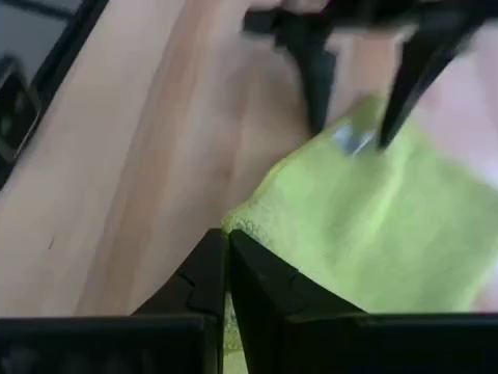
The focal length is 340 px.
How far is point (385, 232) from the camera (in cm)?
22.7
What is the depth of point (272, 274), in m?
0.074
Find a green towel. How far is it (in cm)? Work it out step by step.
Position in the image: (386, 222)
Edges: (289, 156), (484, 281)
Apparent size = sqrt((484 - 289)^2 + (281 - 156)^2) = 232 px
True size: about 15.1 cm
Depth = focal length * true size / apparent size = 340 * 15.1 / 232 = 22.1 cm
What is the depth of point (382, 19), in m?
0.215
